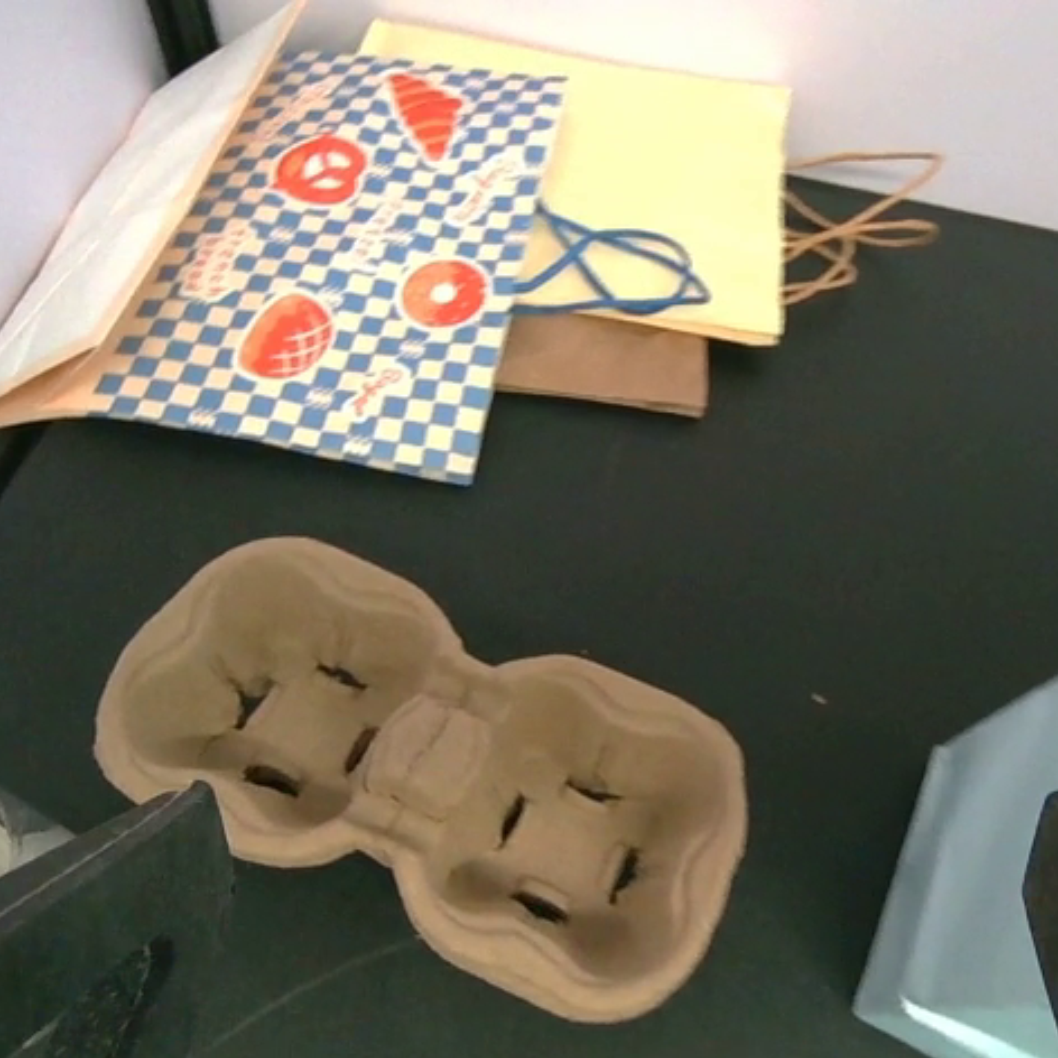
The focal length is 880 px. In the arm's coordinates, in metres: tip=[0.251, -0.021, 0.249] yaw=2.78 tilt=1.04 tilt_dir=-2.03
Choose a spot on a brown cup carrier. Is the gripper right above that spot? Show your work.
Brown cup carrier: pixel (550, 805)
Going straight down, the gripper lands at: (521, 1033)
Gap right in the picture ≈ 0.004 m
Gap up in the picture ≈ 0.073 m
Picture right, in the arm's axes = (cos(yaw), sin(yaw)) = (cos(2.78), sin(2.78)) = (-0.935, 0.354)
Picture up, in the arm's axes = (-sin(yaw), cos(yaw)) = (-0.354, -0.935)
Move = gap right × picture right + gap up × picture up = 0.004 × (-0.935, 0.354) + 0.073 × (-0.354, -0.935) = (-0.030, -0.067) m
Target = tip + move = (0.251, -0.021) + (-0.030, -0.067) = (0.221, -0.088) m
Length of the move = √((-0.030)² + (-0.067)²) = 0.073 m
Lined up (within 0.02 m)? 0.073 ≥ 0.02, so no
